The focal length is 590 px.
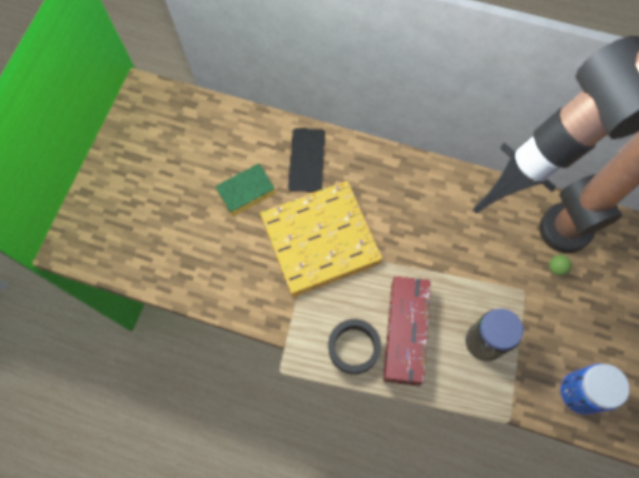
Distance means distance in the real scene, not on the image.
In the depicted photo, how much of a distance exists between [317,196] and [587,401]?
2.096 ft

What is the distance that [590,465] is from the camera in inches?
66.41

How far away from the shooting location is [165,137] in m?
1.338

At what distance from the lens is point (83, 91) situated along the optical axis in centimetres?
124.8

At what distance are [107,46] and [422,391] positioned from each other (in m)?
0.975

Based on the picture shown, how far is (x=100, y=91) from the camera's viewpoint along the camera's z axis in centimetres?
130.7

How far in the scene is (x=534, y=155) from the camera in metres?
0.785

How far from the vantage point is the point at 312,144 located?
4.309 ft

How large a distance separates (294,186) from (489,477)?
105.2cm

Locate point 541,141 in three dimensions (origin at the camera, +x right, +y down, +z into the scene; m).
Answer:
(0.286, -0.125, 0.768)

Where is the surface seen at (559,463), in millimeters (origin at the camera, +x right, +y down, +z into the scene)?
(698, 654, 1690)

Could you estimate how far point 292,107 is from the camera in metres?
1.781

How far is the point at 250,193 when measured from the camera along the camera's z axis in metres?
1.251

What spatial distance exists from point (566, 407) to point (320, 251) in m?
0.561
